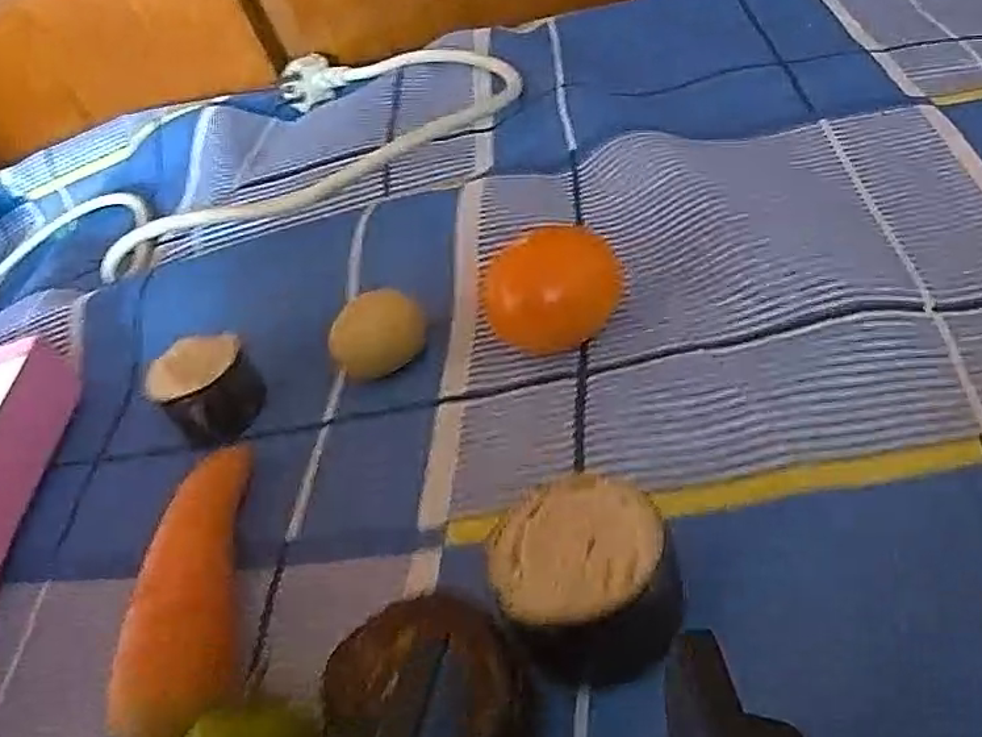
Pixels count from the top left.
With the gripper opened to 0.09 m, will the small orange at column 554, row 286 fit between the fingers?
Yes
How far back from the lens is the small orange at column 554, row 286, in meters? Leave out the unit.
0.208
